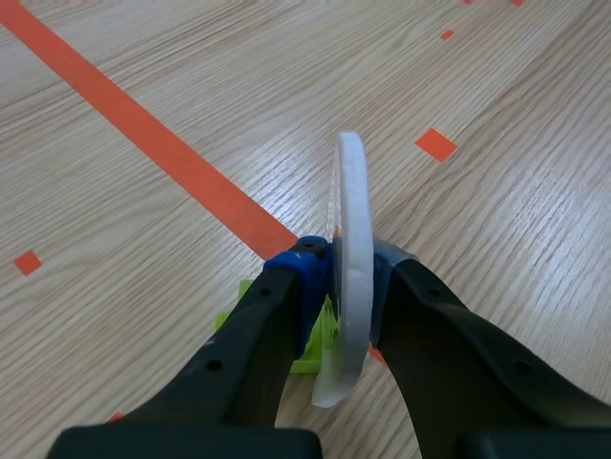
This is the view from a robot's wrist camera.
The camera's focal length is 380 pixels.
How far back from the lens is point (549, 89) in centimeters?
Approximately 25.8 cm.

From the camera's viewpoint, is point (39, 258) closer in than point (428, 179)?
Yes

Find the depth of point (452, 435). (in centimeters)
That's 9.3 cm.

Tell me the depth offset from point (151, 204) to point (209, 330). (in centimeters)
Around -2.9 cm, I think.

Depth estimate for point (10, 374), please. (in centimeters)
Somewhere near 13.9 cm.

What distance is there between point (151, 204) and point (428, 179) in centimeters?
Approximately 14.5 cm.

